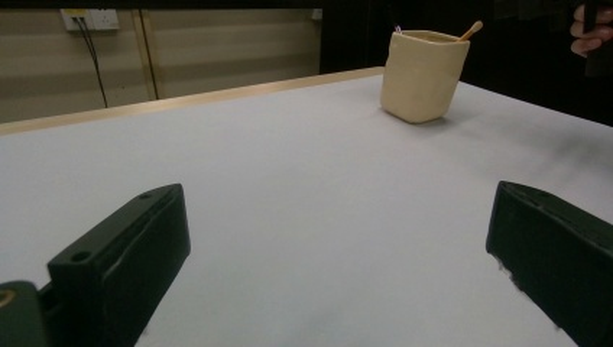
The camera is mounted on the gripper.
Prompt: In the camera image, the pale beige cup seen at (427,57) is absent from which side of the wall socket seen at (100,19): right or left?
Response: left

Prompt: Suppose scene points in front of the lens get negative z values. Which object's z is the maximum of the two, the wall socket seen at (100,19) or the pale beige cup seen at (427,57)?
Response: the pale beige cup

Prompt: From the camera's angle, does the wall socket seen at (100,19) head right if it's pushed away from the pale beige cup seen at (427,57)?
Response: no

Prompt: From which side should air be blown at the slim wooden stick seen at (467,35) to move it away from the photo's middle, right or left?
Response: left

